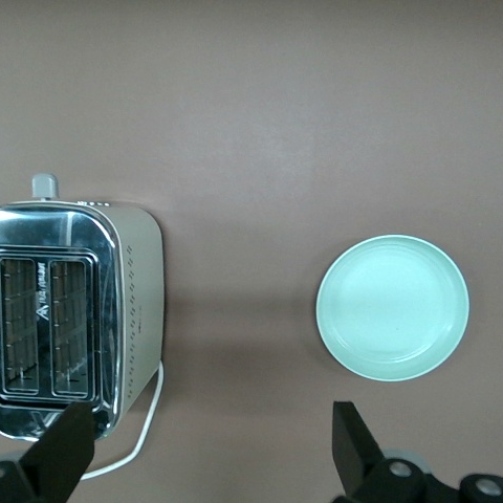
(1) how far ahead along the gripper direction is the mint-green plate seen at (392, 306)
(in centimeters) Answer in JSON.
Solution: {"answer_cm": 38.8}
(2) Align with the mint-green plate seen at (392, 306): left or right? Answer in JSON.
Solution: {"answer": "right"}
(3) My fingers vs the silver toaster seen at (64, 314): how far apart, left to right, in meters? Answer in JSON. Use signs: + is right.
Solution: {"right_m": -0.172}
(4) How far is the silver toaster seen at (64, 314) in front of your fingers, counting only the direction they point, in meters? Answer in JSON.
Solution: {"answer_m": 0.255}
